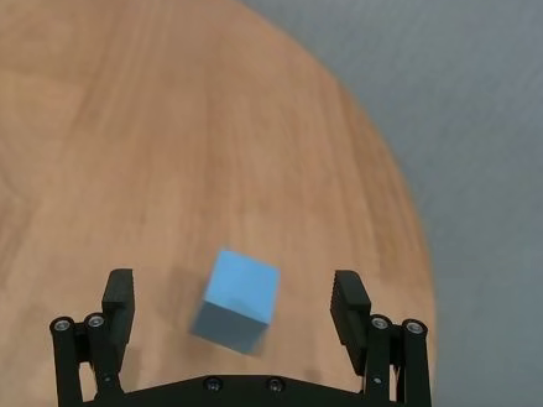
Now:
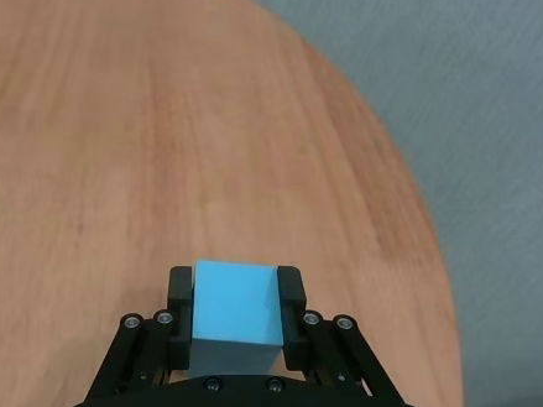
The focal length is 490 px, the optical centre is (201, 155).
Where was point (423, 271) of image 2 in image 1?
[415, 295]
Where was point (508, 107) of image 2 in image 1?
[521, 166]
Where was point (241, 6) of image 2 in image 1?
[289, 48]
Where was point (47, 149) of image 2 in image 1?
[120, 152]
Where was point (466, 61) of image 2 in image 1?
[486, 120]
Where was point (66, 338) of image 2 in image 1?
hidden
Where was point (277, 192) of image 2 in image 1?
[302, 213]
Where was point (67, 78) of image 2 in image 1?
[138, 94]
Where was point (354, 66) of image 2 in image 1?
[382, 111]
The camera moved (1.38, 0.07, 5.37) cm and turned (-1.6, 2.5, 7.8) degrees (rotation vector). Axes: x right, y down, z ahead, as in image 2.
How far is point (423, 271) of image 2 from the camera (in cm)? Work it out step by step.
In image 1: (415, 295)
Lens distortion: small
With the camera's turn undone = (415, 295) rotated by (1.6, -2.5, -7.8) degrees = (404, 250)
Parallax in y = 250 − 271 = -21 px
Pixels from centre = 250 − 155 = 95 px
Depth = (focal length × move down − pixels from centre × move ahead) / parallax = (490 × 0.07 − 95 × 5.37) / (-21) = (34.3 − 510.15) / (-21) = -475.85 / (-21) = 22.7 cm
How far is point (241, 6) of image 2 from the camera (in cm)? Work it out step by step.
In image 1: (289, 48)
Lens distortion: small
With the camera's turn undone = (289, 48) rotated by (1.6, -2.5, -7.8) degrees = (251, 25)
Parallax in y = 25 − 6 = 19 px
Pixels from centre = 25 − 155 = -130 px
Depth = (focal length × move down − pixels from centre × move ahead) / parallax = (490 × 0.07 − (-130) × 5.37) / 19 = (34.3 − (-698.1)) / 19 = 732.4 / 19 = 38.5 cm
